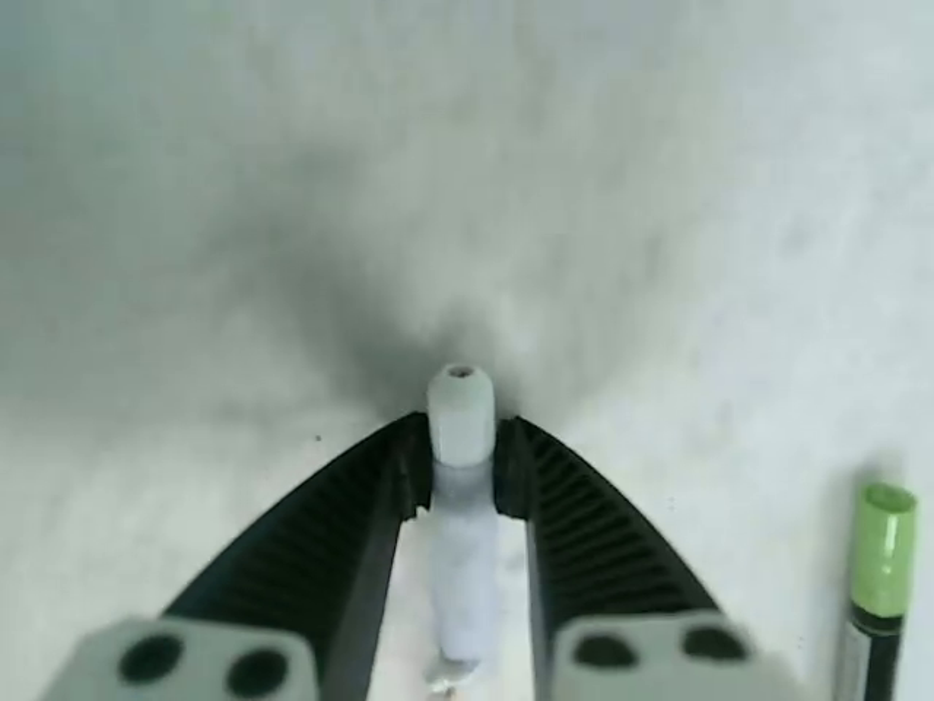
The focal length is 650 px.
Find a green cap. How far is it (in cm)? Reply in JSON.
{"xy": [882, 561], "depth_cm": 15.3}
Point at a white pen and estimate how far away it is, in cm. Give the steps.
Pixel: (461, 402)
Opposite edges: (431, 529), (494, 529)
Size in the image = 494 - 431 = 63 px
Physical size ≈ 1.3 cm
Depth = focal length × physical size / size in the image = 650 × 1.3 / 63 = 13.4 cm
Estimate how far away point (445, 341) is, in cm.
13.8
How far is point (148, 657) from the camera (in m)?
0.07
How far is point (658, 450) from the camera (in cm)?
14.9
